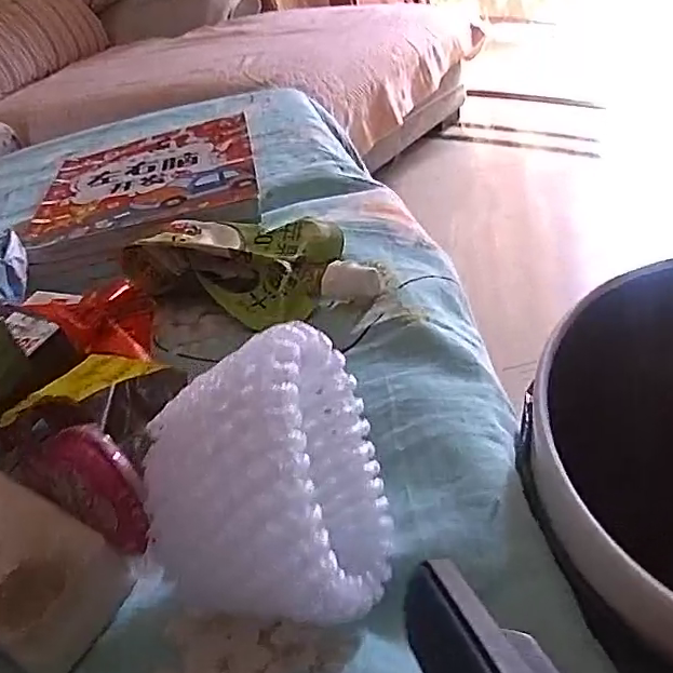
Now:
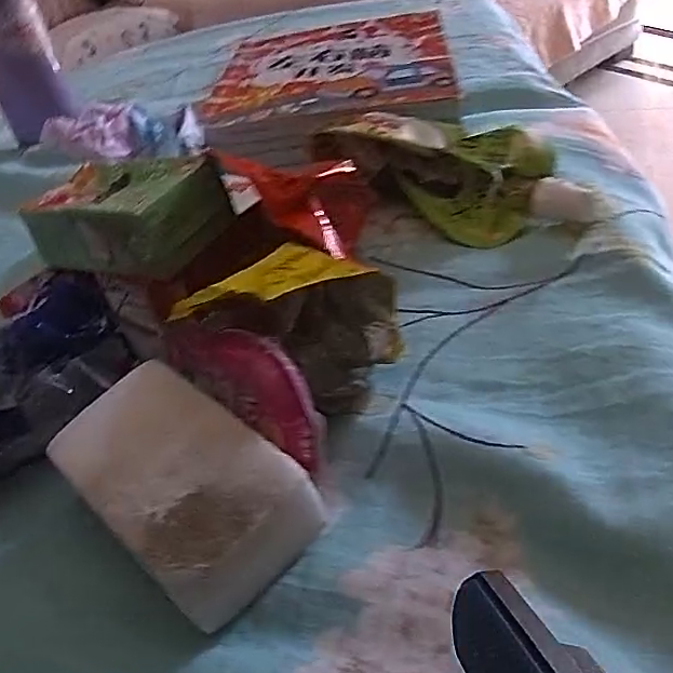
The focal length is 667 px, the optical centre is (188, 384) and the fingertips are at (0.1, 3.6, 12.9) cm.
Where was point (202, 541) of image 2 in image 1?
[27, 607]
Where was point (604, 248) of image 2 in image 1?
[386, 318]
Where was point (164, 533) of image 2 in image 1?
out of view
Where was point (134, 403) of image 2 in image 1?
out of view
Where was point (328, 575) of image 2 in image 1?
[153, 626]
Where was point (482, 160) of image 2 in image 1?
[274, 254]
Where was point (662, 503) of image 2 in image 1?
[441, 527]
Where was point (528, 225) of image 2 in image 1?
[319, 306]
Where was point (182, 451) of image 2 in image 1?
[6, 534]
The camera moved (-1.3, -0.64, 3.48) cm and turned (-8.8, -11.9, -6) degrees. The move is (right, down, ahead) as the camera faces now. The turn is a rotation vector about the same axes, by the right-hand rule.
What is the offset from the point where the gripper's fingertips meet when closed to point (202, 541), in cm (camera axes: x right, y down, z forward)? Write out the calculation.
Match in image 1: (27, 607)
Lens distortion: too large to triangulate
Estimated depth ≈ 16.7 cm
Right of the camera = (x - centre x) × depth / focal length = (202 - 188) × 16.7 / 667 = 0.4 cm
Down from the camera = (y - centre y) × depth / focal length = (541 - 384) × 16.7 / 667 = 3.9 cm
Offset = (right, down, depth) - fingertips = (0.4, 3.9, 16.7) - (0.1, 3.6, 12.9) = (0.3, 0.3, 3.8) cm
Is that point where the fingertips would close? no
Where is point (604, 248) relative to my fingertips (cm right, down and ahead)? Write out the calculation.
Match in image 1: (386, 318)
Lens distortion: too large to triangulate
Estimated depth ≈ 21.9 cm
Right of the camera ≈ 16.2 cm
Down from the camera ≈ -5.3 cm
Offset = (right, down, depth) - fingertips = (16.2, -5.3, 21.9) - (0.1, 3.6, 12.9) = (16.1, -8.9, 9.0) cm
Is that point where the fingertips would close? no
